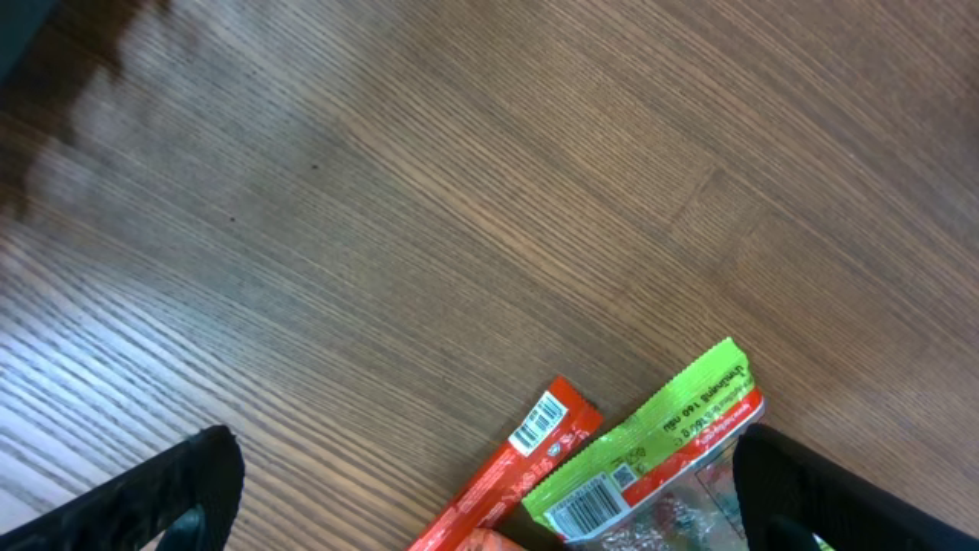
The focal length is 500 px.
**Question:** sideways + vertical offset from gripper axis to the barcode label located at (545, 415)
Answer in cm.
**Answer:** right: 2.8 cm and down: 10.5 cm

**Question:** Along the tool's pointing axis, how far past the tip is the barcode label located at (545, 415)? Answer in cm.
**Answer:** 12.9 cm

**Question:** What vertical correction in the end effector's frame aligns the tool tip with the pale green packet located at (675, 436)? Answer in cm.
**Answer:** down: 12.7 cm

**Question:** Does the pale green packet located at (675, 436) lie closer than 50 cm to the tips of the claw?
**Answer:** yes

